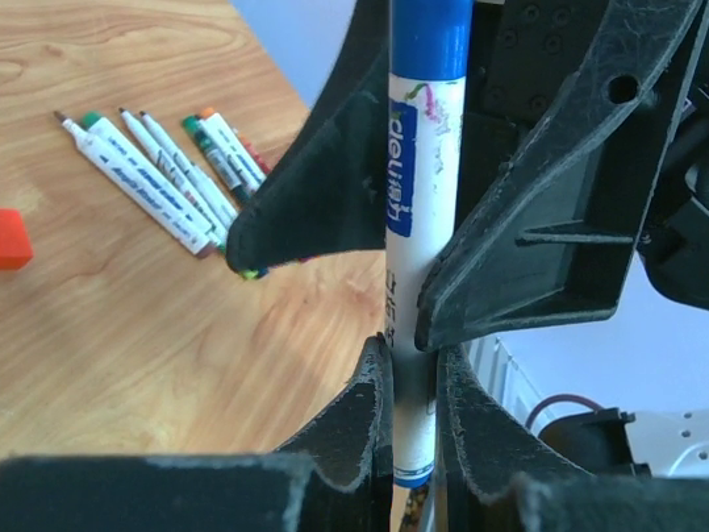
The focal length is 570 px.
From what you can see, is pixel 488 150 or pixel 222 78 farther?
pixel 222 78

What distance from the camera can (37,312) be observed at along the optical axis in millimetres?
273

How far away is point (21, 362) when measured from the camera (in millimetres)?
256

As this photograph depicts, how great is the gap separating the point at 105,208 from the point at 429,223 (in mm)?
265

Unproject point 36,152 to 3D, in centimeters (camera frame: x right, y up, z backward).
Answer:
(-16.4, 5.9, -31.8)

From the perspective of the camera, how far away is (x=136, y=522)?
1.33 inches

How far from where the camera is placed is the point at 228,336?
0.355m

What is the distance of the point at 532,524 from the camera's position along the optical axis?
31mm

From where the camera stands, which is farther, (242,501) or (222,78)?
(222,78)

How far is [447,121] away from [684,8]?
74 millimetres

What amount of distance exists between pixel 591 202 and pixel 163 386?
23.4 centimetres

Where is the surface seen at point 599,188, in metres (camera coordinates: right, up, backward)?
(0.070, 0.022, -0.156)

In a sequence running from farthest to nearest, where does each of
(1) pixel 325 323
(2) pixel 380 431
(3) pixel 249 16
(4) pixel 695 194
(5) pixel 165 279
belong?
(3) pixel 249 16
(1) pixel 325 323
(5) pixel 165 279
(4) pixel 695 194
(2) pixel 380 431

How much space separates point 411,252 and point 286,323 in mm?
291

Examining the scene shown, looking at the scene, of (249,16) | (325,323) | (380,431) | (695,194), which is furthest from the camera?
(249,16)

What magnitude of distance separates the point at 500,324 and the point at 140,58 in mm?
379

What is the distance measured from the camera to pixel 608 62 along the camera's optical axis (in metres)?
0.136

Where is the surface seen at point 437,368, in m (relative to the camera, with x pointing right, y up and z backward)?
(0.017, -0.021, -0.117)

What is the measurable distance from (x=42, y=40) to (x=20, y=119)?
0.071m

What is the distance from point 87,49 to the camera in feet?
1.275

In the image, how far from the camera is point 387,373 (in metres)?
0.116

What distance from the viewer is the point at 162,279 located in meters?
0.338

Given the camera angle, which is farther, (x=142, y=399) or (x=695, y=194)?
(x=142, y=399)
